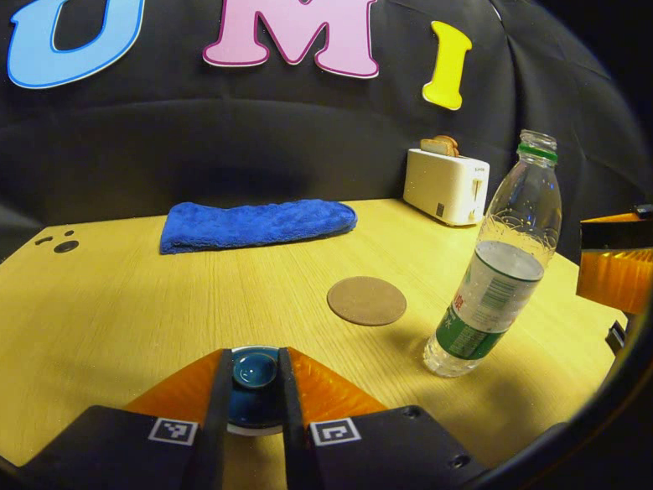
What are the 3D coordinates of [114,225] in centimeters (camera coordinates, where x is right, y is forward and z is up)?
(-44.0, 42.8, 4.4)

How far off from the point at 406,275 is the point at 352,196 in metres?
0.332

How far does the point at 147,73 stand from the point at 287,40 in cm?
26.5

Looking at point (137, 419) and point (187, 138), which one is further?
point (187, 138)

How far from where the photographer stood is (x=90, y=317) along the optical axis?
0.202 m

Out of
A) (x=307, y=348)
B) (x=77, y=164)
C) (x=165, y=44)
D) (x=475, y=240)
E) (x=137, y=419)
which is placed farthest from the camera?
(x=475, y=240)

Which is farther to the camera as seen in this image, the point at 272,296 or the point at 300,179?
the point at 300,179

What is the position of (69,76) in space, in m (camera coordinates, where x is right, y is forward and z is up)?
(-0.399, 0.194, 0.333)

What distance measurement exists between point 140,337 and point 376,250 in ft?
1.199

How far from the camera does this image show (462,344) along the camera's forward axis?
0.180m

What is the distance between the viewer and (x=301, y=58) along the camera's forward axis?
385mm

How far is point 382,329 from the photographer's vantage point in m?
0.267

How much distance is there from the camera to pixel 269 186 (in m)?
0.536

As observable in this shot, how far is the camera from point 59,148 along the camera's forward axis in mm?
273

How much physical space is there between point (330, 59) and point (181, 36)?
285 millimetres

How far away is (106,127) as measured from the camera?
307 millimetres

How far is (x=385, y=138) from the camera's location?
1.887 feet

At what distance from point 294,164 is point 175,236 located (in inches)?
11.55

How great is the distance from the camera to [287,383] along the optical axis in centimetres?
10.4

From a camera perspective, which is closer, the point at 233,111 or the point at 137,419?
the point at 137,419

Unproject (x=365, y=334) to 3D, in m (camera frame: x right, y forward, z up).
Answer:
(0.044, 0.259, -0.102)

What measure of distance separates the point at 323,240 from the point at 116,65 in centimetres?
51.8

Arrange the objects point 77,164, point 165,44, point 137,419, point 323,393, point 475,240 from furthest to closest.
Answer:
1. point 475,240
2. point 77,164
3. point 165,44
4. point 323,393
5. point 137,419
